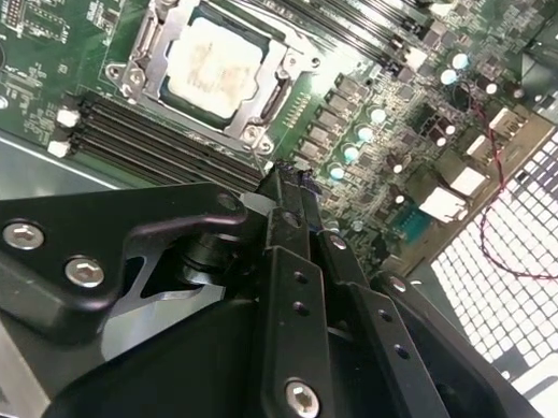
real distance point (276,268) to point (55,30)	19.9 centimetres
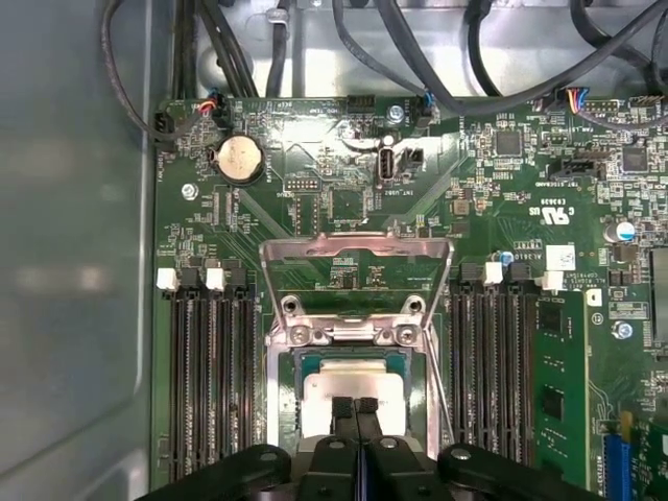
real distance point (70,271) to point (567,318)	17.9 centimetres
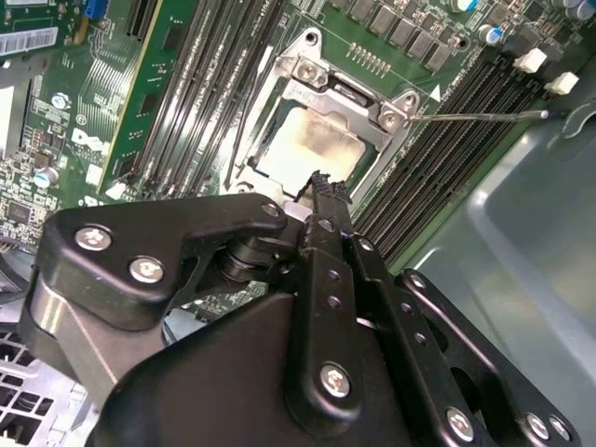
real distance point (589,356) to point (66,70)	24.2 centimetres
